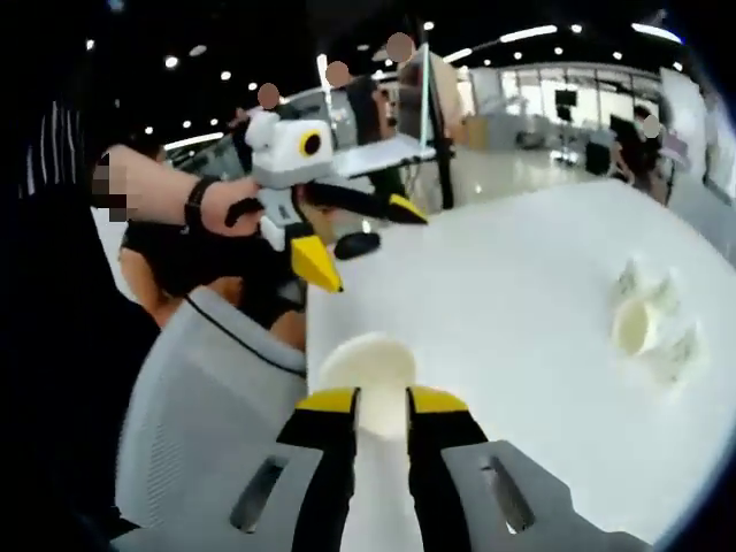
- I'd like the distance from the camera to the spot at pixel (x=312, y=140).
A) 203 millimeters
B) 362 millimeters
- A
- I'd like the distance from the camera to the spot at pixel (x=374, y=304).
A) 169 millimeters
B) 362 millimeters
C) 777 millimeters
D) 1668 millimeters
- B
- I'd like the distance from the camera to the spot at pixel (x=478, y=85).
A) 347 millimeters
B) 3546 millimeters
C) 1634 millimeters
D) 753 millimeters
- B
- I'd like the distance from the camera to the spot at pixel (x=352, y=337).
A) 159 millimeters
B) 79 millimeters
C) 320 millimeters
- C
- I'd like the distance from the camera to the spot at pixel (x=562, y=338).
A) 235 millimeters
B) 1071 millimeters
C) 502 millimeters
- A
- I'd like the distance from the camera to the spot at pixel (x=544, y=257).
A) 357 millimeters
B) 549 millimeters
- A
